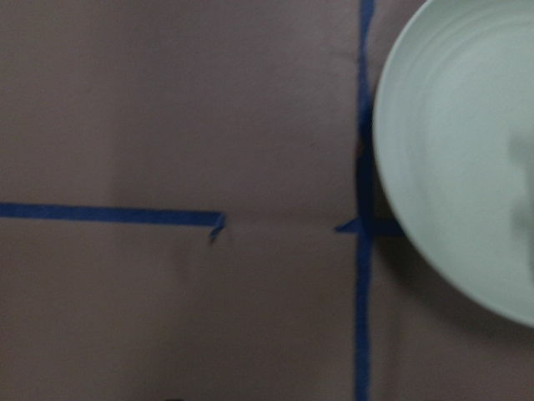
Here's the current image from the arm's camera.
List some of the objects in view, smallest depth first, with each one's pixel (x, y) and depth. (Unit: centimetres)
- white plate: [454, 115], 24.4 cm
- blue tape: [380, 227], 24.7 cm
- blue tape: [365, 163], 25.0 cm
- blue tape: [216, 220], 25.1 cm

